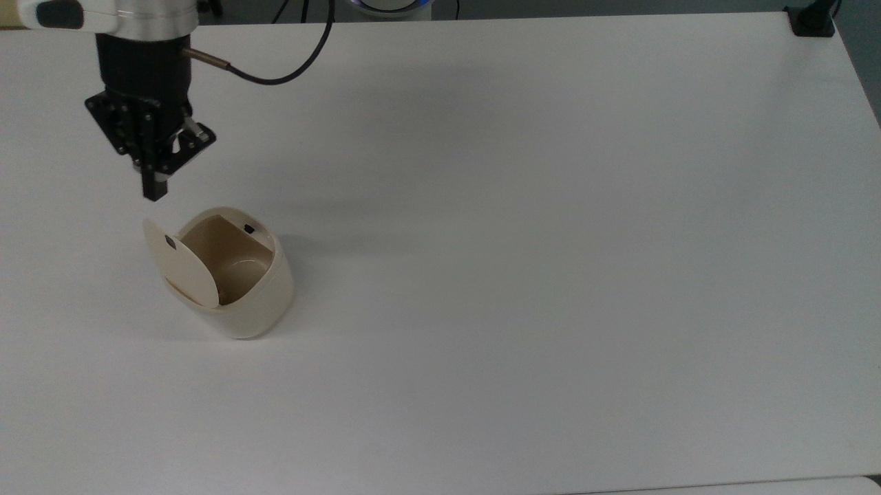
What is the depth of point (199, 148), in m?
0.56
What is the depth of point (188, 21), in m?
0.50
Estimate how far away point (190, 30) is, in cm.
51.1
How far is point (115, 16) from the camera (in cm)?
47.1
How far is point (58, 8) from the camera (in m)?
0.46
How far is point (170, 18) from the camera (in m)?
0.49
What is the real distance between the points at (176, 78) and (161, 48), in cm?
2.8
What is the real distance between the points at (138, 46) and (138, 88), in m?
0.03
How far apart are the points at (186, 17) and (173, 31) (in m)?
0.02
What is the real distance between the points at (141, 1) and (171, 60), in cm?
5.7
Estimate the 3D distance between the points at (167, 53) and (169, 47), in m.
0.008
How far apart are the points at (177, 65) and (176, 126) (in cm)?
5.7
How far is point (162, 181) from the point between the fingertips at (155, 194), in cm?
2.8
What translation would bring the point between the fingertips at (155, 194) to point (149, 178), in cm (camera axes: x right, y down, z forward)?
0.6, -1.3, -2.6
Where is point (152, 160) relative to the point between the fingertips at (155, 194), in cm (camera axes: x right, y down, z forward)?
1.7, -2.8, -4.3
